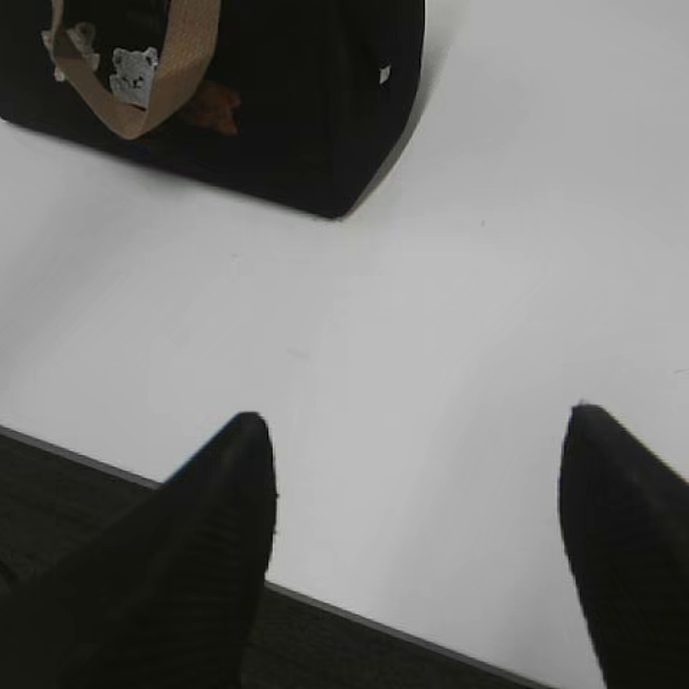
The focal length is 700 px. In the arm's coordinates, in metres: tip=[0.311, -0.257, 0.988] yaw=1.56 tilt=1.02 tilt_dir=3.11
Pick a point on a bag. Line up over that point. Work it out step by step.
Bag: pixel (279, 101)
Going straight down, the gripper lands at: (395, 667)
Error right in the image ≈ -0.067 m
Error up in the image ≈ 0.272 m
Image right, in the arm's axes = (cos(yaw), sin(yaw)) = (cos(1.56), sin(1.56)) = (0.011, 1.000)
Image up, in the arm's axes = (-sin(yaw), cos(yaw)) = (-1.000, 0.011)
Move = error right × image right + error up × image up = -0.067 × (0.011, 1.000) + 0.272 × (-1.000, 0.011) = (-0.273, -0.064) m
New position = tip + move = (0.311, -0.257) + (-0.273, -0.064) = (0.038, -0.321) m
Distance to move = √((-0.273)² + (-0.064)²) = 0.280 m
Lined up already (within 0.02 m)? 0.280 ≥ 0.02, so no
